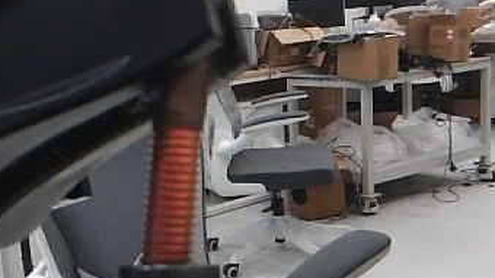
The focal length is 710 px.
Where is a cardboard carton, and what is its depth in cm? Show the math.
Pixel: (366, 60)
Opposite edges: (338, 58), (398, 58)
Span in pixels = 398 − 338 = 60 px
True span ≈ 26.9 cm
Distance from the camera = focal length × true span ÷ span in pixels = 710 × 26.9 ÷ 60 = 318.3 cm
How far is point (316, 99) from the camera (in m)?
3.612
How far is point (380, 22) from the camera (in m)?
3.586
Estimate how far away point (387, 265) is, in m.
2.805
